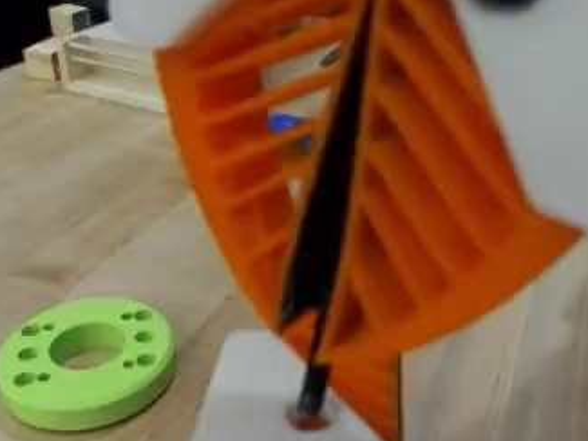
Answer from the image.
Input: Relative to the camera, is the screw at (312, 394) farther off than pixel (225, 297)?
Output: no
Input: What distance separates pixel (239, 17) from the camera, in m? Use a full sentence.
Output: The depth of pixel (239, 17) is 0.122 metres.
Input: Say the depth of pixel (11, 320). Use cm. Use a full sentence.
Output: In camera coordinates, pixel (11, 320) has a depth of 42.3 centimetres.
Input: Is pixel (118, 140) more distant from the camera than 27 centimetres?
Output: yes
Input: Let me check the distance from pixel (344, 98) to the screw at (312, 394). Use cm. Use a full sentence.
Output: Pixel (344, 98) and the screw at (312, 394) sit about 5.7 centimetres from each other.
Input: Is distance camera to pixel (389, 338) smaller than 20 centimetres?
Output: yes
